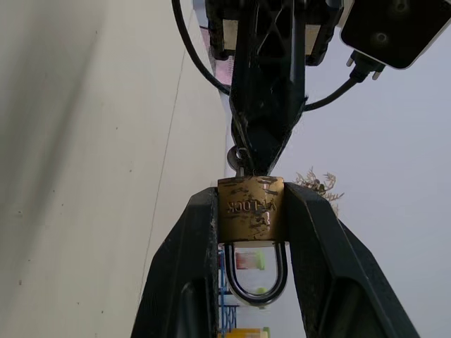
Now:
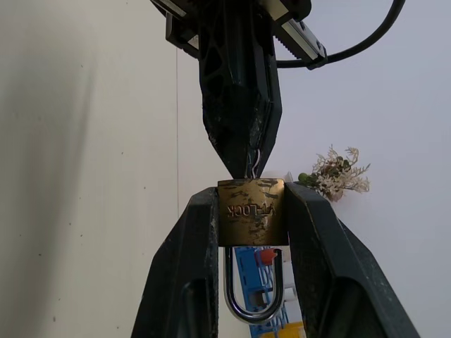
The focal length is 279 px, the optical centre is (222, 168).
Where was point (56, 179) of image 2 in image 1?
[51, 142]
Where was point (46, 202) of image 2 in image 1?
[36, 162]
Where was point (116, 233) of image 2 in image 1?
[96, 208]
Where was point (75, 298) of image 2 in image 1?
[44, 265]
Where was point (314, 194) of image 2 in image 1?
on the gripper
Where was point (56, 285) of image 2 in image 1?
[30, 248]
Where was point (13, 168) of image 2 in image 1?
[11, 121]
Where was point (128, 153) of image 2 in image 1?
[123, 131]
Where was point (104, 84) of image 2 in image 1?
[114, 58]
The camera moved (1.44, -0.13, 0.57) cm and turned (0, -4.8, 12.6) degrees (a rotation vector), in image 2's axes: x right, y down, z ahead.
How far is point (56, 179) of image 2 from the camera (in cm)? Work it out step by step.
Match in image 1: (51, 142)
Lens distortion: small
Corrected for the turn = (51, 142) rotated by (0, 4.8, -12.6) degrees = (80, 177)
Parallax in x = 80 - 56 = 24 px
Pixels from centre = 80 - 222 = -142 px
Depth = (focal length * move right - pixels from centre * move ahead) / parallax = (279 * 1.44 - (-142) * 0.57) / 24 = (401.76 - (-80.94)) / 24 = 482.7 / 24 = 20.1 cm
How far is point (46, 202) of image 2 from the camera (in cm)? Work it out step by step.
Match in image 1: (36, 162)
Lens distortion: small
Corrected for the turn = (36, 162) rotated by (0, 4.8, -12.6) degrees = (71, 199)
Parallax in x = 71 - 46 = 25 px
Pixels from centre = 71 - 222 = -151 px
Depth = (focal length * move right - pixels from centre * move ahead) / parallax = (279 * 1.44 - (-151) * 0.57) / 25 = (401.76 - (-86.07)) / 25 = 487.83 / 25 = 19.5 cm
